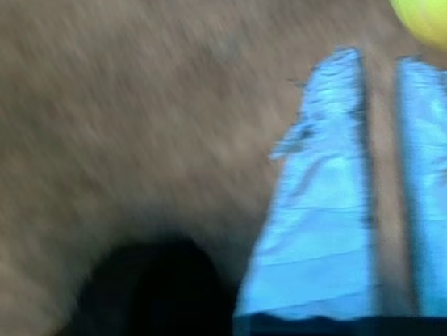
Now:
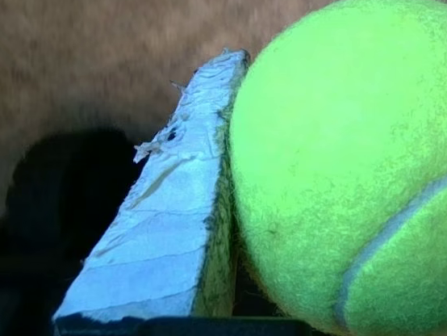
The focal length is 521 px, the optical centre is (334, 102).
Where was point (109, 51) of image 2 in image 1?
[177, 162]
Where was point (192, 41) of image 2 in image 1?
[264, 153]
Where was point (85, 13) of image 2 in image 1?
[152, 126]
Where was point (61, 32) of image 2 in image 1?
[129, 144]
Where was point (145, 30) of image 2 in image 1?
[215, 143]
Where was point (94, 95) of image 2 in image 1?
[163, 204]
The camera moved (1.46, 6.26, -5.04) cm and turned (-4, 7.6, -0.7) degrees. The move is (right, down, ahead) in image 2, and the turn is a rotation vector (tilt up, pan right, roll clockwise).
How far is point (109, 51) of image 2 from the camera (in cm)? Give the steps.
In image 1: (177, 162)
Lens distortion: small
Without the rotation = (177, 162) rotated by (4, -7.6, 0.7) degrees = (99, 125)
Parallax in y = 125 − 51 = 74 px
Pixels from centre = 125 − 102 = 23 px
Depth = (focal length × move down − pixels from centre × move ahead) / parallax = (521 × 6.26 − 23 × (-5.04)) / 74 = (3261.46 − (-115.92)) / 74 = 3377.38 / 74 = 45.6 cm
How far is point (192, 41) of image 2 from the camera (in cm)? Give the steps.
In image 1: (264, 153)
Lens distortion: small
Without the rotation = (264, 153) rotated by (4, -7.6, 0.7) degrees = (192, 116)
Parallax in y = 116 − 41 = 75 px
Pixels from centre = 116 − 102 = 14 px
Depth = (focal length × move down − pixels from centre × move ahead) / parallax = (521 × 6.26 − 14 × (-5.04)) / 75 = (3261.46 − (-70.56)) / 75 = 3332.02 / 75 = 44.4 cm
